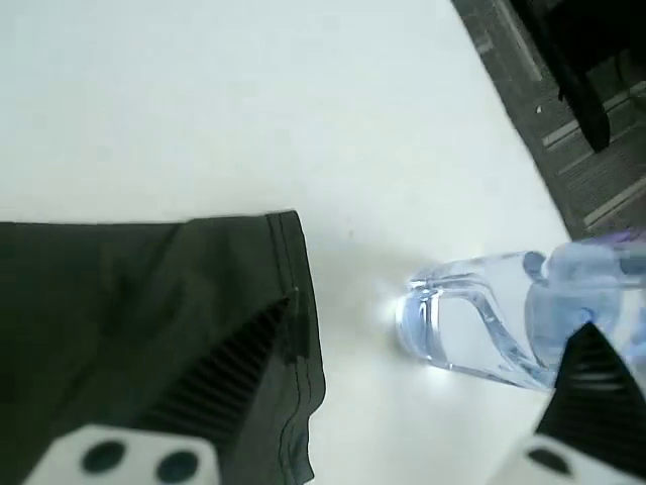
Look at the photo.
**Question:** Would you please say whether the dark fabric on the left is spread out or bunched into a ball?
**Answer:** The dark fabric is spread out mostly flat.

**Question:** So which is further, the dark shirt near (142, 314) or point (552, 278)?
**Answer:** the dark shirt near (142, 314)

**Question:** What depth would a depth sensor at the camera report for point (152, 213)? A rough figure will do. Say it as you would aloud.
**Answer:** twenty-five centimetres

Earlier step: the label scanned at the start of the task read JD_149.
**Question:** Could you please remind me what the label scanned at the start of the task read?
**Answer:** The label scanned at the start of the task read JD_149.

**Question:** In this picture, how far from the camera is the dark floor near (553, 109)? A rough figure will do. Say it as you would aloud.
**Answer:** one hundred thirty-two centimetres

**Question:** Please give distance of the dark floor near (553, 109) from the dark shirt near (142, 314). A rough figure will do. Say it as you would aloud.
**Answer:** one hundred thirty-eight centimetres

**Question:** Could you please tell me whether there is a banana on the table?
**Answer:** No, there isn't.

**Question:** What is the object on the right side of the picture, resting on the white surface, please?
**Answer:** A clear, bottle-like container

